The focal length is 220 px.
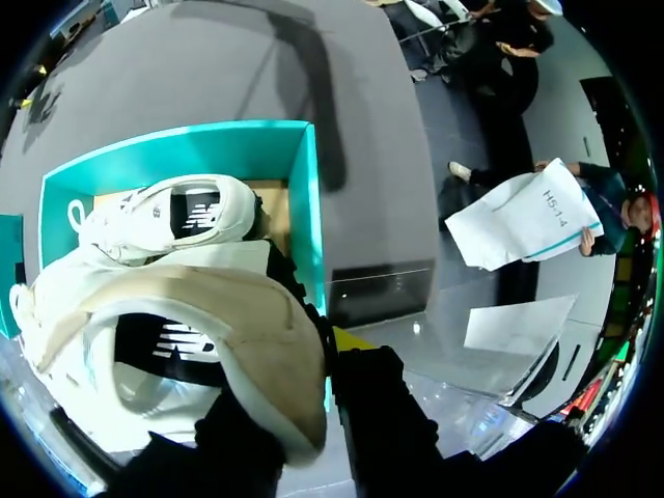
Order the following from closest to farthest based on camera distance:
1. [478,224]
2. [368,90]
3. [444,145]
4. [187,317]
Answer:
1. [187,317]
2. [368,90]
3. [478,224]
4. [444,145]

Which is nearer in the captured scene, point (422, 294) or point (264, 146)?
point (264, 146)

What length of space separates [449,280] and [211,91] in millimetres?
1635

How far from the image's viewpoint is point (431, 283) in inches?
15.43

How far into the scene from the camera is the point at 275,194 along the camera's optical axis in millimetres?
300

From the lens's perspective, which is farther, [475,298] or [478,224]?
[475,298]

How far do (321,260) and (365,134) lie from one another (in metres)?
0.275

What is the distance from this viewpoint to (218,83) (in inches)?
10.67

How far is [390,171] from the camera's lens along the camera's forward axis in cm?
36.0

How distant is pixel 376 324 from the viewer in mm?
360

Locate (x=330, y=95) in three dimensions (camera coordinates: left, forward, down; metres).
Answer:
(-0.013, 0.325, -0.269)

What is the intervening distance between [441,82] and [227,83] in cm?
202.8

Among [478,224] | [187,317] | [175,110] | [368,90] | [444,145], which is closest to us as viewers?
[187,317]

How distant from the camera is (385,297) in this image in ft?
1.189

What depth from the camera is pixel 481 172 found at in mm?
1108

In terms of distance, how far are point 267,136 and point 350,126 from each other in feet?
0.697

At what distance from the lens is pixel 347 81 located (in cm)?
33.2

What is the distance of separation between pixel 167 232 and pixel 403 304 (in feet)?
1.236

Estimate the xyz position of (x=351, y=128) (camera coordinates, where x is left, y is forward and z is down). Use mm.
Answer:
(-48, 338, -205)

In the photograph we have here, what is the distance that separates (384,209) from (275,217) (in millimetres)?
181

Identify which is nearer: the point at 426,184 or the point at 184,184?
the point at 184,184

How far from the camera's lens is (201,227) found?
0.746 ft

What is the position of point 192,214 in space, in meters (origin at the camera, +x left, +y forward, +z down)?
(0.156, 0.227, -0.039)
